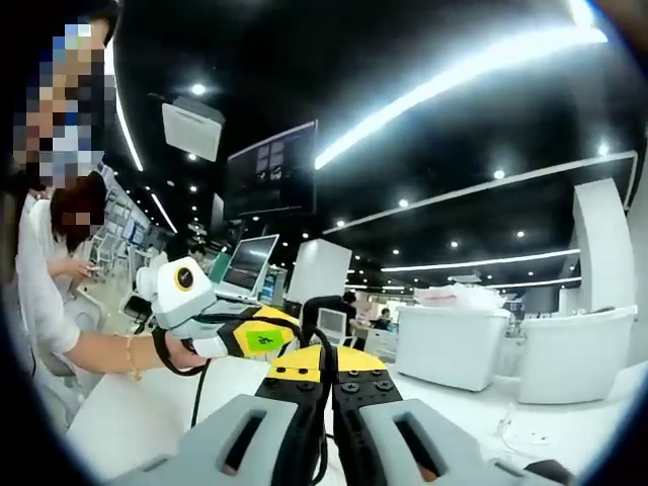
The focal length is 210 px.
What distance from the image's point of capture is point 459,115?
170.6 cm

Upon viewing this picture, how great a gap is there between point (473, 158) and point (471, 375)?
262.4cm

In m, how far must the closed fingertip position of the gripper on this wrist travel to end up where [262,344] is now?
0.08

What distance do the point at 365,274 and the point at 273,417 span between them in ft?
19.90

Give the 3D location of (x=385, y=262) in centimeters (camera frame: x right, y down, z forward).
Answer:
(142.6, 54.3, 601.0)

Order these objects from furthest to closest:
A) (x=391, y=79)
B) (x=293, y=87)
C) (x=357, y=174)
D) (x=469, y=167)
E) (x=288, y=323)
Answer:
(x=357, y=174)
(x=469, y=167)
(x=293, y=87)
(x=391, y=79)
(x=288, y=323)

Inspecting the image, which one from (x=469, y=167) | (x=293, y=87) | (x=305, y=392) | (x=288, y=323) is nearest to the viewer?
(x=305, y=392)

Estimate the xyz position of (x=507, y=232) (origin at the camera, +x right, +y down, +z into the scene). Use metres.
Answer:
(3.402, -0.226, 3.218)

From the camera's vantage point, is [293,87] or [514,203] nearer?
[293,87]

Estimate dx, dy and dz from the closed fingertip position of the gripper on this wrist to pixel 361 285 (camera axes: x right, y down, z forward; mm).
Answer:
(737, 1109, 5813)

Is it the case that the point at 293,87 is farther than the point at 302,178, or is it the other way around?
the point at 293,87

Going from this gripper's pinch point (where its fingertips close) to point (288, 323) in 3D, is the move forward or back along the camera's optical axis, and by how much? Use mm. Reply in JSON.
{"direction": "forward", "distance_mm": 37}

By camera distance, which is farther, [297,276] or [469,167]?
[297,276]

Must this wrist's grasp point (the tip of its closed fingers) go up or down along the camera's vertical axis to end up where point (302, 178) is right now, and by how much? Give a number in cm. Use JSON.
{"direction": "up", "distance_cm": 29.1}

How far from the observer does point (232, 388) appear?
32.4cm

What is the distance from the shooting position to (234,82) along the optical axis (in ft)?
5.50

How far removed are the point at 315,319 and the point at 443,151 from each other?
3109 mm

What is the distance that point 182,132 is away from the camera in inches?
80.27

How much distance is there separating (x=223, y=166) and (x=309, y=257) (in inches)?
120.33

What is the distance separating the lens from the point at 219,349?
0.489 ft

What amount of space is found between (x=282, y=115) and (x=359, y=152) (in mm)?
1140

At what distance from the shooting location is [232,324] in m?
0.16

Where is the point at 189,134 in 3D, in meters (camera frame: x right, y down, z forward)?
(-1.935, -1.458, 2.076)

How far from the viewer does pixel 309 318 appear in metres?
3.45

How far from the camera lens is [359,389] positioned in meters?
0.07

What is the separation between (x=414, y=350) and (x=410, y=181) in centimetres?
278.5

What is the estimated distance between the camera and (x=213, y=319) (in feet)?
0.63
